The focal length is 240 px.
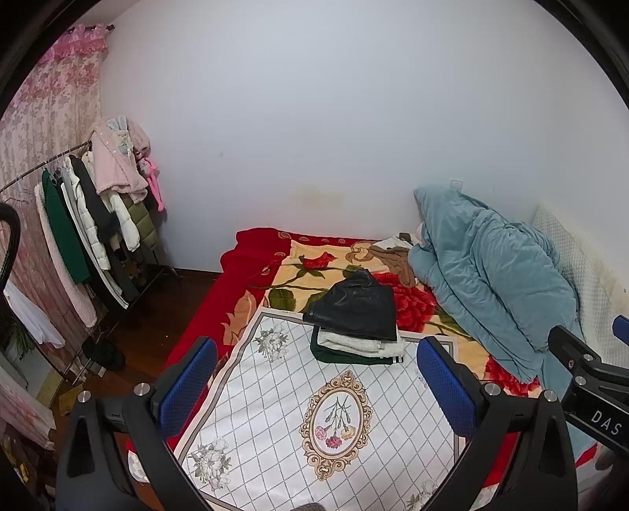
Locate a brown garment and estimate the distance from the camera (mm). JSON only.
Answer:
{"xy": [401, 260], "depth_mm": 1282}

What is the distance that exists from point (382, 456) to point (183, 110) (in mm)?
1854

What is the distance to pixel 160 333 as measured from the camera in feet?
4.390

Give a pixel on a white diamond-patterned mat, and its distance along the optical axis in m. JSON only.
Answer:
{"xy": [275, 393], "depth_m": 0.680}

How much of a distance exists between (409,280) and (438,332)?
0.337 meters

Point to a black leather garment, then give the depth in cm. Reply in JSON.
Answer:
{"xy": [358, 309], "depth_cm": 70.6}

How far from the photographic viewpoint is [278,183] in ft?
4.419

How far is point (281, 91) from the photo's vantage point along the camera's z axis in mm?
1040

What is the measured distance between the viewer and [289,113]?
1109 millimetres

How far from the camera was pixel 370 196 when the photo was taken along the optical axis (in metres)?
1.324

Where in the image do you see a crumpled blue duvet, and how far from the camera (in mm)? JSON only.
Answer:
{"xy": [491, 267], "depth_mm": 882}

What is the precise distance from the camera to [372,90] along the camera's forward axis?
98.7cm

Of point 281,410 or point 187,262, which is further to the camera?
point 187,262

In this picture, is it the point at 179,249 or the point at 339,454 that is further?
the point at 179,249

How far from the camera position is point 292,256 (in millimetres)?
1314

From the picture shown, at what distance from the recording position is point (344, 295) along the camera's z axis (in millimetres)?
744

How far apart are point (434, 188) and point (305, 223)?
31.58 inches

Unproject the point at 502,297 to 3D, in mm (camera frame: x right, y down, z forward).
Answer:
(808, 143, 819)

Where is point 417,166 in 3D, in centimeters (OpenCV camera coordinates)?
(55.9, -53.8, 118.5)

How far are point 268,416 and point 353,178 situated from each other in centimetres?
119.5

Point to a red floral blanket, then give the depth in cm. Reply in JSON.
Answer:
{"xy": [252, 263], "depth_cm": 124.7}

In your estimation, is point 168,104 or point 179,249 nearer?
point 168,104
